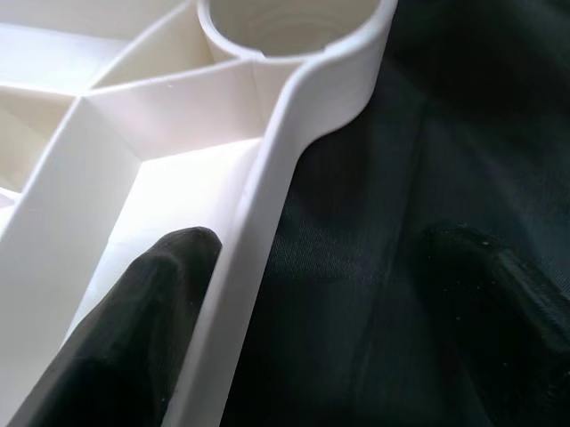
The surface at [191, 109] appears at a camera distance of 11.1 cm.
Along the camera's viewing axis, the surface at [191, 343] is 6.4 cm out.
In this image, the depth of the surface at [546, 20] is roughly 12.5 cm.
